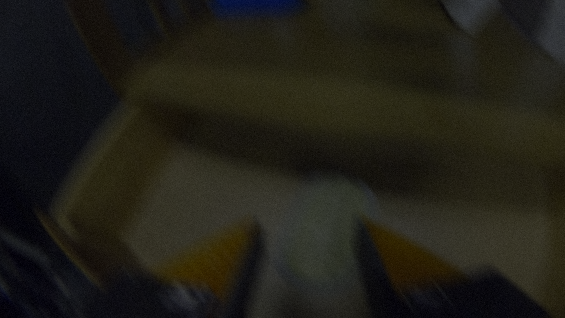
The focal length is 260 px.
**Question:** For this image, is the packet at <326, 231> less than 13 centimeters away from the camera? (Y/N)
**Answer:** N

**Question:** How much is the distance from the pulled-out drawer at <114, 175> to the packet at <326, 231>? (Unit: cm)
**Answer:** about 23.0 centimeters

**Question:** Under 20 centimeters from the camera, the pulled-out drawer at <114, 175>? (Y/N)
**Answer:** N

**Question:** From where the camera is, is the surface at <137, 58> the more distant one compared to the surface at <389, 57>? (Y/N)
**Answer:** Y

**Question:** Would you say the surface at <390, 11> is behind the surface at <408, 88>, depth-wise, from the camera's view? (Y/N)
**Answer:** Y

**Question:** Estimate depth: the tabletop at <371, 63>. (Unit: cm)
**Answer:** about 19.5 centimeters

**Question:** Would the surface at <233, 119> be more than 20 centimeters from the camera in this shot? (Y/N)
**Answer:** Y

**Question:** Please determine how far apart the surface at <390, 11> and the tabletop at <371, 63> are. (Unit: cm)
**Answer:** about 14.9 centimeters

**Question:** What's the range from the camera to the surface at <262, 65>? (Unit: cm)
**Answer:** about 21.6 centimeters

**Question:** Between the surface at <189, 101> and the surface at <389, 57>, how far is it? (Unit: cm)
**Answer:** about 18.1 centimeters

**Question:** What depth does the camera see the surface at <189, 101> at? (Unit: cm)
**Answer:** about 20.4 centimeters

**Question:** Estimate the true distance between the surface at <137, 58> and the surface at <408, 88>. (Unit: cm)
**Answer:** about 28.3 centimeters

